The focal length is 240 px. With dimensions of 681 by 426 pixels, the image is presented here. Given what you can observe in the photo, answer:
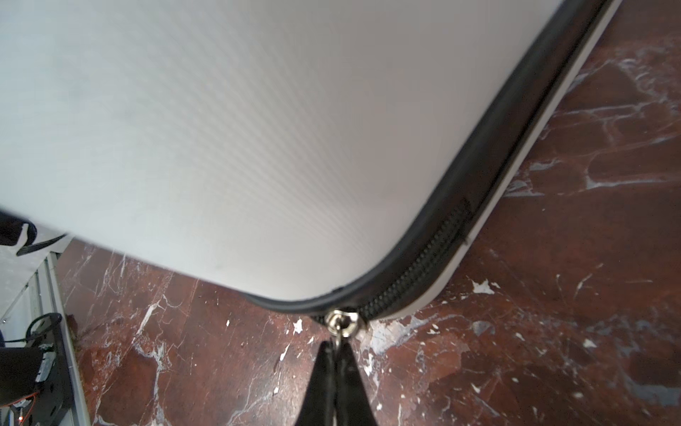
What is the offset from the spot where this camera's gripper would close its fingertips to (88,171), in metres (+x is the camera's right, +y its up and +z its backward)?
(-0.045, 0.058, 0.049)

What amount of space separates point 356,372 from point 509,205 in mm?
160

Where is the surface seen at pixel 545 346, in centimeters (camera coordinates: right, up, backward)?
(12.0, -6.9, -13.4)

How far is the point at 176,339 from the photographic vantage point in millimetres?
263

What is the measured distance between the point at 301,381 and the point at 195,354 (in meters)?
0.13

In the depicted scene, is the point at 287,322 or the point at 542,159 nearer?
the point at 542,159

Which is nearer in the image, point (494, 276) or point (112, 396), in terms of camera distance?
point (494, 276)

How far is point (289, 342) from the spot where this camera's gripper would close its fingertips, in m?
0.12

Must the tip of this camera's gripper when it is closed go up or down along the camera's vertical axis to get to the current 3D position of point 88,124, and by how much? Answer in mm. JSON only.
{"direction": "up", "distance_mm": 65}

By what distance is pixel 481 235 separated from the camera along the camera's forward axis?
6.67 inches

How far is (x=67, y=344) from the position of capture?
359mm

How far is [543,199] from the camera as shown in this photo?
0.16m

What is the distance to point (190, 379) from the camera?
235mm

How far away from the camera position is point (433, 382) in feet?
0.49

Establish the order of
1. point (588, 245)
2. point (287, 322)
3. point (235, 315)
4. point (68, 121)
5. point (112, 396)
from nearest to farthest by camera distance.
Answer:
1. point (68, 121)
2. point (588, 245)
3. point (287, 322)
4. point (235, 315)
5. point (112, 396)

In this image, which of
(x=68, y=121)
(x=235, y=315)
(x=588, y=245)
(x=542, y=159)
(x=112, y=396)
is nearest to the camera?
(x=68, y=121)

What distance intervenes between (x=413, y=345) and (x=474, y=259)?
0.07 metres

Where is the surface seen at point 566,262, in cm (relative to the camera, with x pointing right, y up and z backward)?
(14.1, -2.6, -14.4)

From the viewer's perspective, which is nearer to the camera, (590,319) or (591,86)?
(590,319)

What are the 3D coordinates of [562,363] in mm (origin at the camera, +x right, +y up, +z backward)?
(125, -75, -129)

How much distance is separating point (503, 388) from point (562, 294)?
0.06 metres

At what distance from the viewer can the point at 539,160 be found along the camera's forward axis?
0.562ft

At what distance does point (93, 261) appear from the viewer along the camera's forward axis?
42.9 cm

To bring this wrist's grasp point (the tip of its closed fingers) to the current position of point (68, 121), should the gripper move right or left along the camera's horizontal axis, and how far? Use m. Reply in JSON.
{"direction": "left", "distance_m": 0.045}

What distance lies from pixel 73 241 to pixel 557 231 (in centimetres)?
78.0

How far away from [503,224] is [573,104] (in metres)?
0.10

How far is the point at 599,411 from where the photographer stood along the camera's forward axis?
0.12 metres
